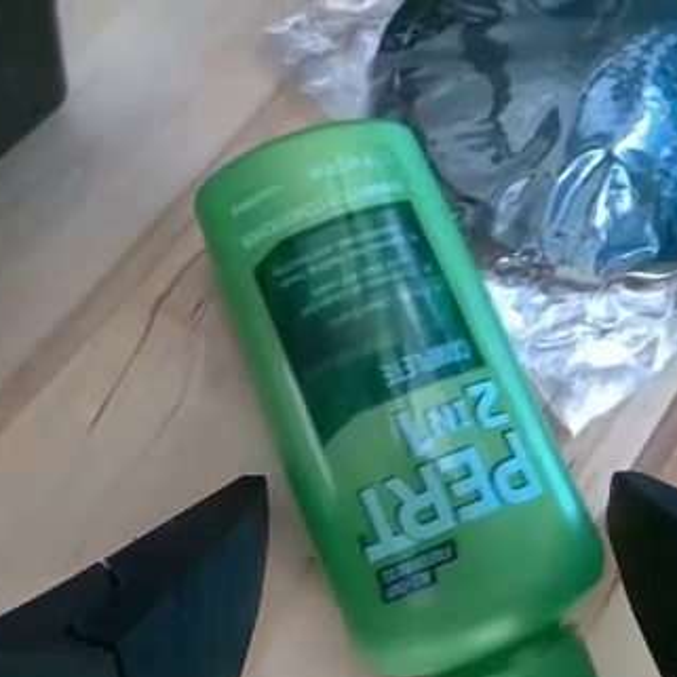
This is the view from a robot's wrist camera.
tool tip to the green bottle @ x=395, y=496 (m) ... 0.021
